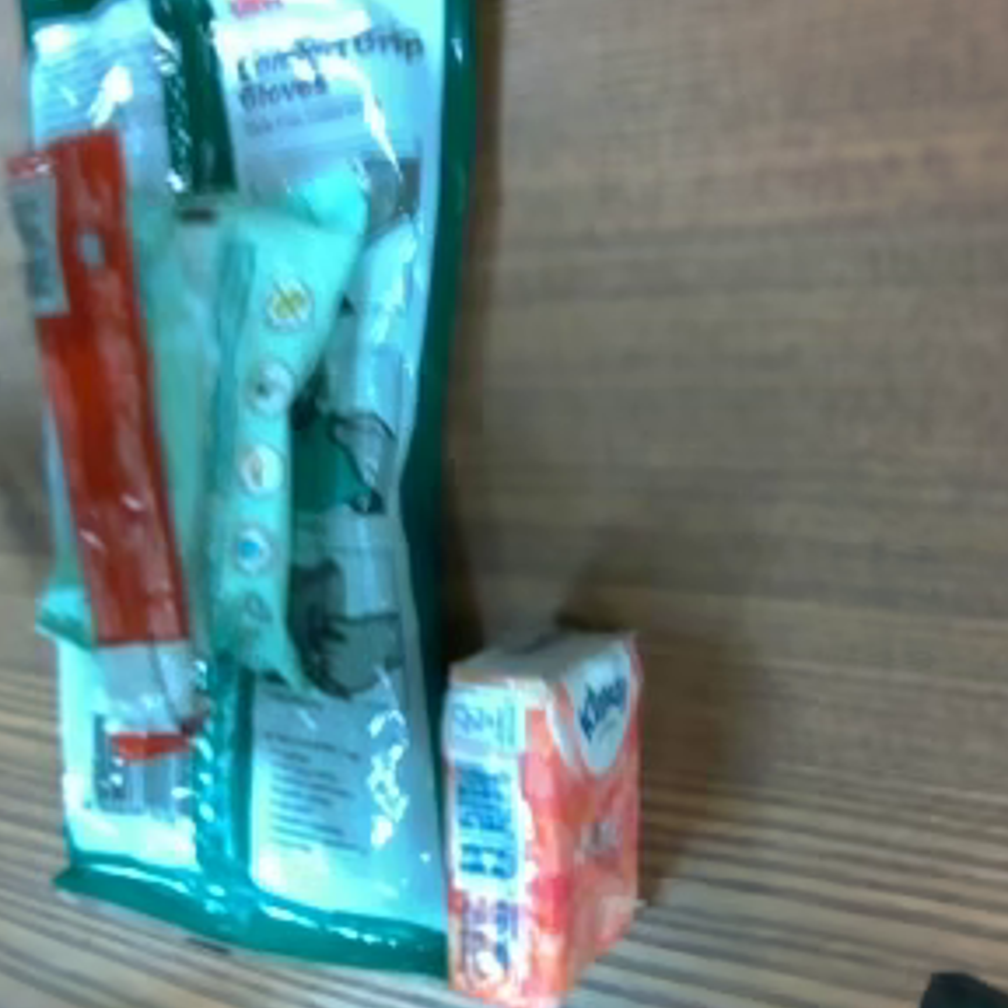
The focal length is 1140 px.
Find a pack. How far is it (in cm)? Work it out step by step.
Pixel: (274, 92)
Edges: (51, 466), (439, 479)
Size in the image = √((439 - 51)² + (479 - 466)²) = 388 px
True size ≈ 9.5 cm
Distance = focal length · true size / size in the image = 1140 · 9.5 / 388 = 27.9 cm
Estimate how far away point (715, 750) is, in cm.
25.8
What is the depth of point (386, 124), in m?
0.257
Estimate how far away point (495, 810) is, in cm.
22.9
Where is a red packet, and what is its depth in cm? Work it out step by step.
Pixel: (71, 190)
Edges: (61, 140), (150, 753)
Size in the image = √((150 - 61)² + (753 - 140)²) = 619 px
True size ≈ 15.0 cm
Distance = focal length · true size / size in the image = 1140 · 15.0 / 619 = 27.6 cm
